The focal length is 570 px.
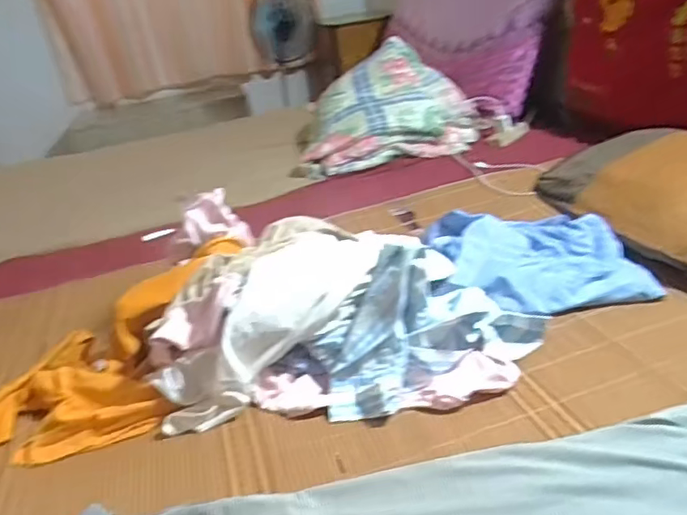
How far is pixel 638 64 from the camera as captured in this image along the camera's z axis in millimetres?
1290

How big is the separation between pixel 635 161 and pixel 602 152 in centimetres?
12.9

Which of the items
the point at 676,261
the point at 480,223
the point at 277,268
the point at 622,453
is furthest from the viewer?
the point at 480,223

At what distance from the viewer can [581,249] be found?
100.7 cm

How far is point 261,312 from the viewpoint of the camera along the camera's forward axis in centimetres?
73.1

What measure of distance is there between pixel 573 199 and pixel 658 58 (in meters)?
0.39

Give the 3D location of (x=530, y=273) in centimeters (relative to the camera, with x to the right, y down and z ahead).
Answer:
(30.1, 2.5, 91.5)

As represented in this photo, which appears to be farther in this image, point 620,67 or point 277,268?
point 620,67

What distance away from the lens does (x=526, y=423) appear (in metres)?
0.68

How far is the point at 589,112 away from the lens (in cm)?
152.3

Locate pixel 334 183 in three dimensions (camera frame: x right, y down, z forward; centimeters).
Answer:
(-2.5, -20.1, 154.7)

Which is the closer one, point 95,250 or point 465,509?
point 465,509

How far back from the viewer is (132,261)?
4.368 ft

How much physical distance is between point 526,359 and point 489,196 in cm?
57.1

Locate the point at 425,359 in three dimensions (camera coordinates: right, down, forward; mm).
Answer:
(106, 132, 735)

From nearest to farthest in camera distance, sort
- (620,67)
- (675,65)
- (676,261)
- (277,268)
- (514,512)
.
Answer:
(514,512)
(277,268)
(676,261)
(675,65)
(620,67)

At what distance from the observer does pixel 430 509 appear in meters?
0.56

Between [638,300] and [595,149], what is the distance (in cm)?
48.7

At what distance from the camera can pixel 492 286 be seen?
2.990ft

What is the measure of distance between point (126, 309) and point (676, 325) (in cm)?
77.4

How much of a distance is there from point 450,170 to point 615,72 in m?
0.45

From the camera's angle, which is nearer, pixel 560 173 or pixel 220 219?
pixel 220 219

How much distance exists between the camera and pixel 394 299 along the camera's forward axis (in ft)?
2.41
